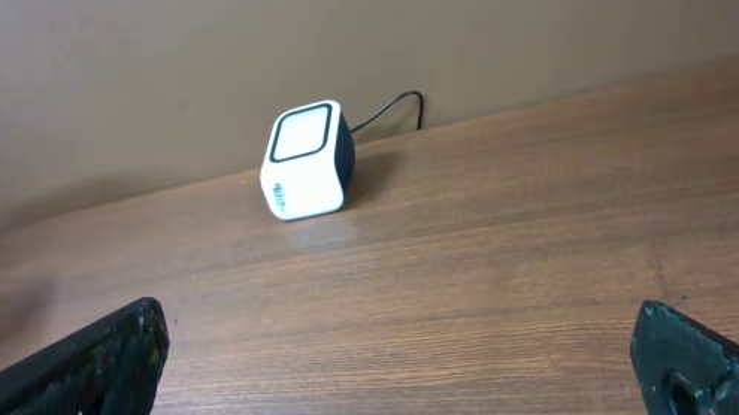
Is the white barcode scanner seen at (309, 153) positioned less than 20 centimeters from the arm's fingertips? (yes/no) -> no
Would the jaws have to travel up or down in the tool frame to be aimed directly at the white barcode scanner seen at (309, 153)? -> down
